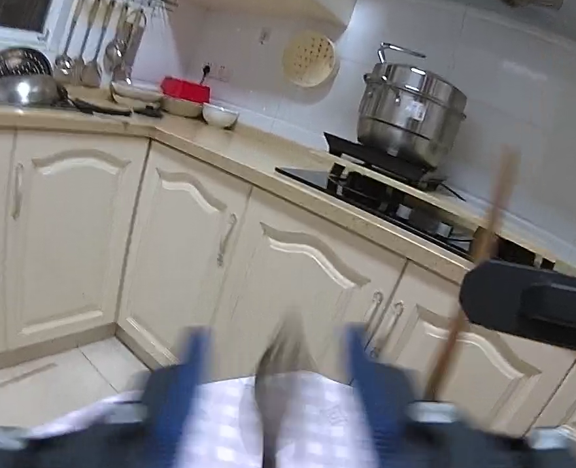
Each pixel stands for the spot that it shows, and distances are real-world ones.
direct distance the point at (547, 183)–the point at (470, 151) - 27.9 centimeters
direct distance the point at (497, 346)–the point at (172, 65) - 171.2 centimeters
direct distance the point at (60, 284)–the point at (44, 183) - 33.2 centimeters
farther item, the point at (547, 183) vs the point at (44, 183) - The point at (547, 183)
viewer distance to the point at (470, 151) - 120.1 centimeters
